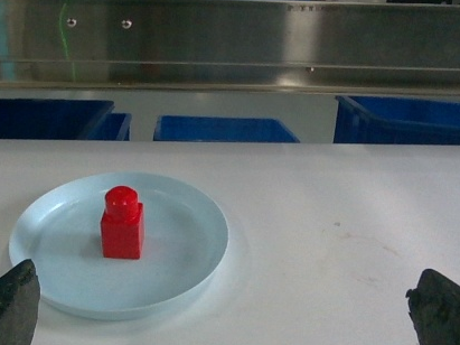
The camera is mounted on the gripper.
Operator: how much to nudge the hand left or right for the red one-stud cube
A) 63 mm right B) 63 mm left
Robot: B
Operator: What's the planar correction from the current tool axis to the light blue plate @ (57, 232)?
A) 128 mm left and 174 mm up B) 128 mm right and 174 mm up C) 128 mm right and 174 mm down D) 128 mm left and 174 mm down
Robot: D
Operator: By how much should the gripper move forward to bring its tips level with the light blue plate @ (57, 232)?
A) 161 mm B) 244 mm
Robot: B
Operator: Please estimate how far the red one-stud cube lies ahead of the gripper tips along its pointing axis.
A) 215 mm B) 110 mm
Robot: A
